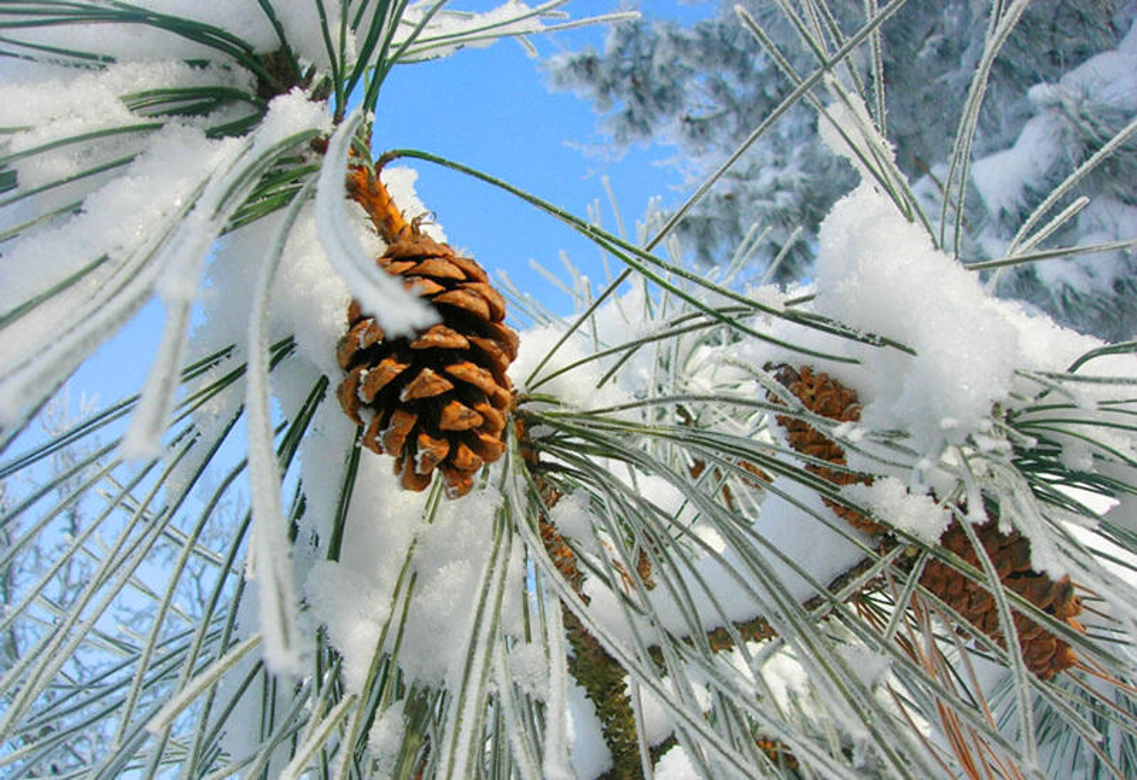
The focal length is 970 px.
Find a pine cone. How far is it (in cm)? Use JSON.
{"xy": [432, 364], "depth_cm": 25.3}
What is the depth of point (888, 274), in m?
0.26
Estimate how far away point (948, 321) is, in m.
0.24
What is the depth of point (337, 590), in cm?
24.7
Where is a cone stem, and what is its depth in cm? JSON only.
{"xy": [378, 203], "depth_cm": 28.4}
